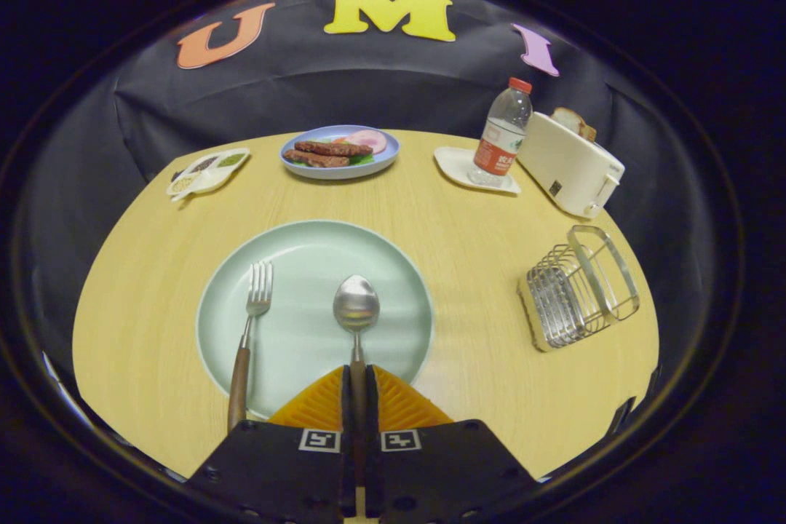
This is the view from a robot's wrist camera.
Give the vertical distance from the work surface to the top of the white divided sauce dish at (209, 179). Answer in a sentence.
The top of the white divided sauce dish at (209, 179) is 0.022 m above the work surface.
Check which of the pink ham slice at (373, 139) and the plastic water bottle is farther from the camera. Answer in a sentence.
Ranking the pink ham slice at (373, 139) and the plastic water bottle by depth, the farther comes out as the pink ham slice.
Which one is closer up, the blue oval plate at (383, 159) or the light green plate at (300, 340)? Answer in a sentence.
Between the light green plate at (300, 340) and the blue oval plate at (383, 159), the nearer to the camera turns out to be the light green plate.
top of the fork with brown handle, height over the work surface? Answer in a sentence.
Measured up from the work surface, the highest point of the fork with brown handle is at 0.050 m.
